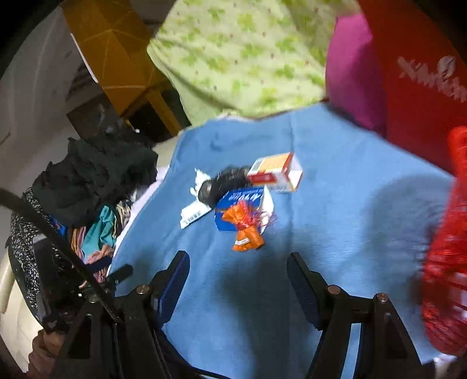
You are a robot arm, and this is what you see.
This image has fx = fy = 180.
(1) Looking at the picture, what's the actual width of the toothpaste box at <279, 171>? Tell me briefly.
Solution: That'd be about 6.6 centimeters.
(2) distance from camera to the blue towel at <362, 216>? Tell me briefly.
Solution: Maybe 19.8 centimeters.
(3) The toothpaste box at <279, 171> — depth? Tell me briefly.
Solution: It's about 27.6 centimeters away.
